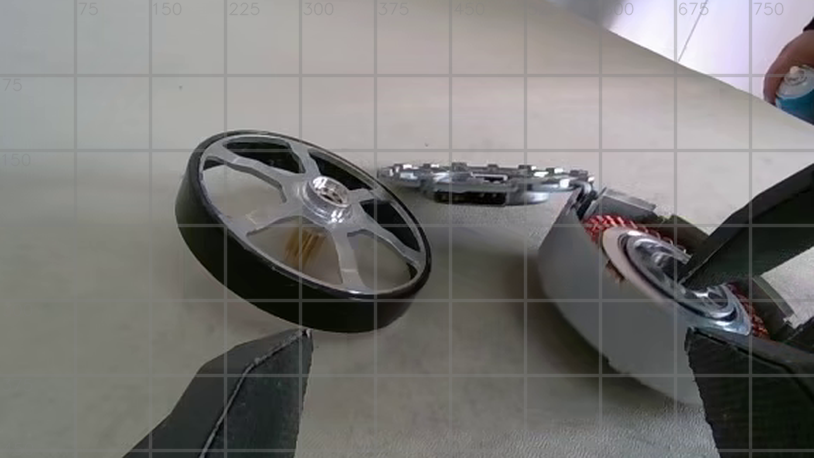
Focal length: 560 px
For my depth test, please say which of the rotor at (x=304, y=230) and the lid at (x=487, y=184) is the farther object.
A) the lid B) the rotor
A) the lid
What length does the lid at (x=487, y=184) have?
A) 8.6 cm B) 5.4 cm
A) 8.6 cm
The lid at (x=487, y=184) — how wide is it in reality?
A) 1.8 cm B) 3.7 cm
A) 1.8 cm
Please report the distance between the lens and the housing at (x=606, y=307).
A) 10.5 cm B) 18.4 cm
B) 18.4 cm
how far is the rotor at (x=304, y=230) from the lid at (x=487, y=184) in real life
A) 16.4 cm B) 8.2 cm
B) 8.2 cm
